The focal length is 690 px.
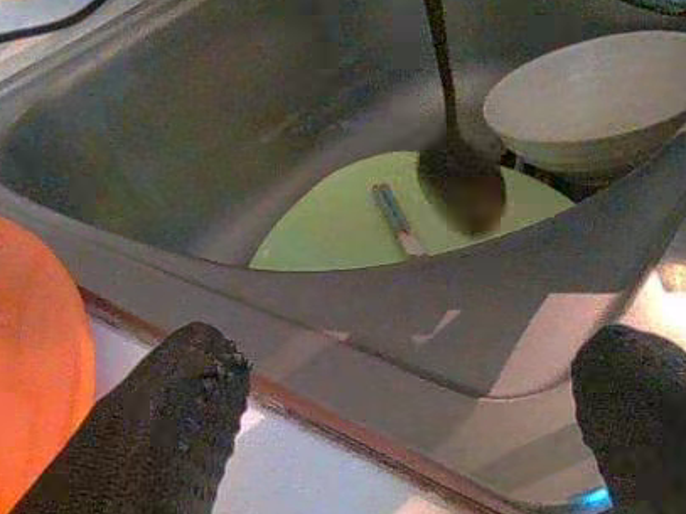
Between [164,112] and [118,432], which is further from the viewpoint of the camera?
[164,112]

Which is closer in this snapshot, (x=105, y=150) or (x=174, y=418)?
(x=174, y=418)

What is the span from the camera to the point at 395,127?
0.61 meters

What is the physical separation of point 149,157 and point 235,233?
0.293 ft

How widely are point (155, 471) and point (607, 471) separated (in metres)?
0.06

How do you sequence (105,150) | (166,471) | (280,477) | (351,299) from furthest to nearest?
(105,150)
(351,299)
(280,477)
(166,471)

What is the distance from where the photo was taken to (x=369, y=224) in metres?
0.50

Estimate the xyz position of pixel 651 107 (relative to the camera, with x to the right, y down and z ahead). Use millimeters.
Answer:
(215, -104, 483)

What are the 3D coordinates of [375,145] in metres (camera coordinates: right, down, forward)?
(0.027, -0.094, 0.594)

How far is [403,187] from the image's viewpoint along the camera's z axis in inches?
20.68

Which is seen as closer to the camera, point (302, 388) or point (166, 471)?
point (166, 471)

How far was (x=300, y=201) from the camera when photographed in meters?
0.55

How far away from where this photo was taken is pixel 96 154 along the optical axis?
42.9 cm

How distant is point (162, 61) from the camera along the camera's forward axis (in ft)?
1.54

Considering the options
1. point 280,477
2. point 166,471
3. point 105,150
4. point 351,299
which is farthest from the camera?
point 105,150

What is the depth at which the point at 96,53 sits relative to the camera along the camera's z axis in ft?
1.45

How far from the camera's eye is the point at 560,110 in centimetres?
50.7

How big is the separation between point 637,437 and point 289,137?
19.78 inches

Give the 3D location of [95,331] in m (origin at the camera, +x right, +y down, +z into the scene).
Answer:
(-0.078, 0.024, 0.212)

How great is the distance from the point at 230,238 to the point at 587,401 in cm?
43.8

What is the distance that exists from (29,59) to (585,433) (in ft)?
1.53

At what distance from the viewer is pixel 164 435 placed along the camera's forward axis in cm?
7.4
